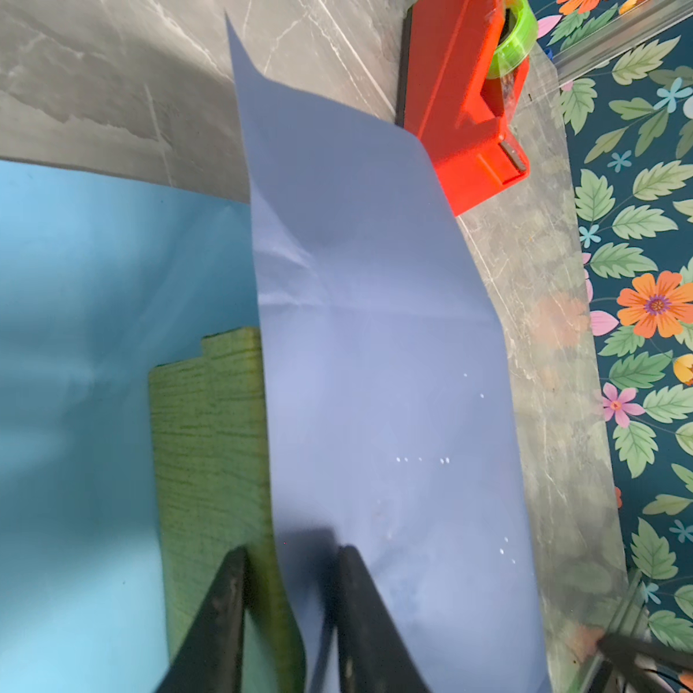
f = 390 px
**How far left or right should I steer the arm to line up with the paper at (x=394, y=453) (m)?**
0.029 m to the right

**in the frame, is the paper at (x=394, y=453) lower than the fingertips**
no

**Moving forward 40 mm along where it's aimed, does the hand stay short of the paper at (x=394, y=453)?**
no

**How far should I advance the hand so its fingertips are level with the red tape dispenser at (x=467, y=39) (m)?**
approximately 0.240 m

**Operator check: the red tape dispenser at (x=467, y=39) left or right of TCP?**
right

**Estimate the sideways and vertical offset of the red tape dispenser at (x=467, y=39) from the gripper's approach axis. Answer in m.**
0.115 m to the right; 0.143 m up

